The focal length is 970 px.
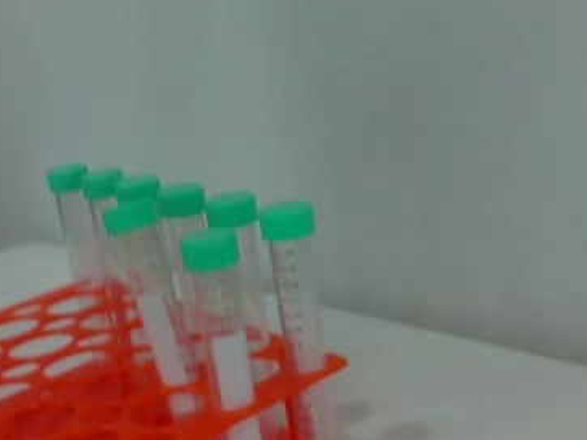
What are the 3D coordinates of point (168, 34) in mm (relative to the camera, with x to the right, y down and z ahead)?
(-82, -122, 638)

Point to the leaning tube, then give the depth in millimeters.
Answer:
(157, 308), 402 millimeters

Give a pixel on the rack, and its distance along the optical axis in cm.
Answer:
(24, 421), 38.4 cm

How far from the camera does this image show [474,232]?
51.6 centimetres

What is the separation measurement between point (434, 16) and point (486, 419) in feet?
0.656

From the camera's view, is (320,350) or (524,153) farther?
(524,153)

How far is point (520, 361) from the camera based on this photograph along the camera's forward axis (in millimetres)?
490

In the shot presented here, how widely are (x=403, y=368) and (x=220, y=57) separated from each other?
23.4 centimetres

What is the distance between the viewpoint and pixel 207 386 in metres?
0.382

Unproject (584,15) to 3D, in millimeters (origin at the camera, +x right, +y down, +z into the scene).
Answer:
(132, -93, 438)

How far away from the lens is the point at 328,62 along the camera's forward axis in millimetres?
550

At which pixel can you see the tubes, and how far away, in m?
(208,308), 0.354 m

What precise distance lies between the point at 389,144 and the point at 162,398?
215mm

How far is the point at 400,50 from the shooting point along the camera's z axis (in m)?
0.513

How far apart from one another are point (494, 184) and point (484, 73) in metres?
0.058

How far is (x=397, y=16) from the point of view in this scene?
1.666 ft

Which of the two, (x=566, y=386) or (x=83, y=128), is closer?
(x=566, y=386)

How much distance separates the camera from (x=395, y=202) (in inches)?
21.57

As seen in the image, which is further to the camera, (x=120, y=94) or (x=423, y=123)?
(x=120, y=94)

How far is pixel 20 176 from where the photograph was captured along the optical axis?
0.823 meters
